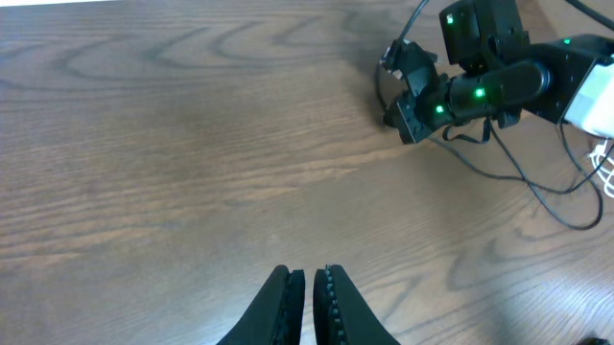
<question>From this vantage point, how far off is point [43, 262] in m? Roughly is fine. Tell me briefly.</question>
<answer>The camera's distance to point [43, 262] comes out to 0.34 m.</answer>
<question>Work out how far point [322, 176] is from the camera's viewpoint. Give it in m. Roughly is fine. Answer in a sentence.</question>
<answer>In this image, the depth of point [322, 176] is roughly 0.47 m.</answer>
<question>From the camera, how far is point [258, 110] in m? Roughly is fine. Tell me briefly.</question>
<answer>The distance from the camera to point [258, 110] is 0.47 m.</answer>
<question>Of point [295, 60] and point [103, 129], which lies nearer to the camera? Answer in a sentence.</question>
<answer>Of point [295, 60] and point [103, 129], nearest the camera position is point [103, 129].</answer>
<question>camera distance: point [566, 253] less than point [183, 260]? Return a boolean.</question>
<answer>False</answer>
